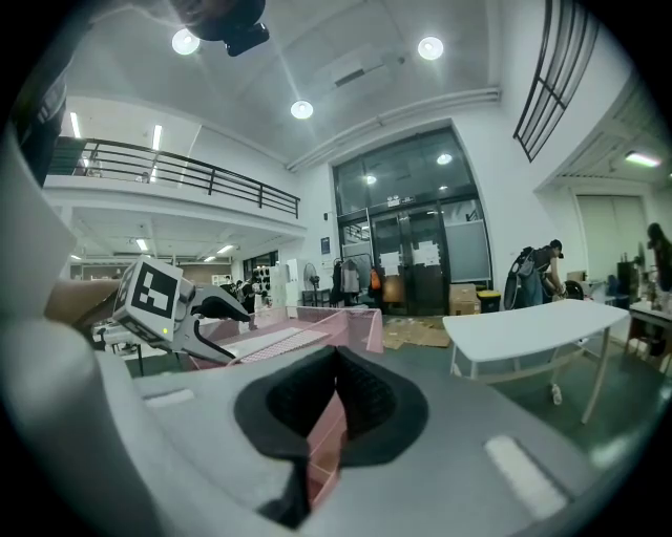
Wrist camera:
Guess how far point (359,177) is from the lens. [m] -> 4.021 metres
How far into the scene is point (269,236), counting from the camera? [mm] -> 4320 millimetres
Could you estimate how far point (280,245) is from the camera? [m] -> 5.233 metres
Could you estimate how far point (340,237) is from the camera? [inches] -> 169.7 inches
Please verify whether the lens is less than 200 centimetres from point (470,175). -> nope
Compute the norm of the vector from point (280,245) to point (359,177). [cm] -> 333.3 centimetres
